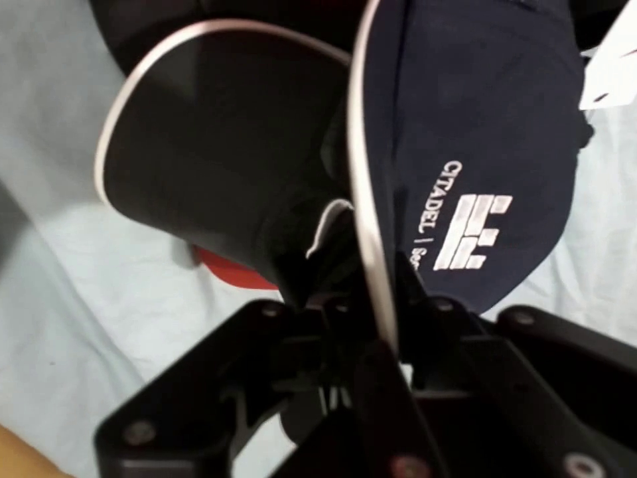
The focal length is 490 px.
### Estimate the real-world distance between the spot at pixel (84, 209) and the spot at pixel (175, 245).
About 2.4 inches

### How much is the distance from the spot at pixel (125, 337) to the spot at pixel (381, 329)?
About 11.2 inches

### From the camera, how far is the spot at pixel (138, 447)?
About 3.1 inches

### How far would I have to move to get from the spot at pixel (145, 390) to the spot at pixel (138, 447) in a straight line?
About 0.6 inches

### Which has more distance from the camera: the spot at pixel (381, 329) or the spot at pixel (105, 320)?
The spot at pixel (105, 320)

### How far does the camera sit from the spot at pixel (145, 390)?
About 3.7 inches

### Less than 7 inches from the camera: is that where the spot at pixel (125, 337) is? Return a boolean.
False

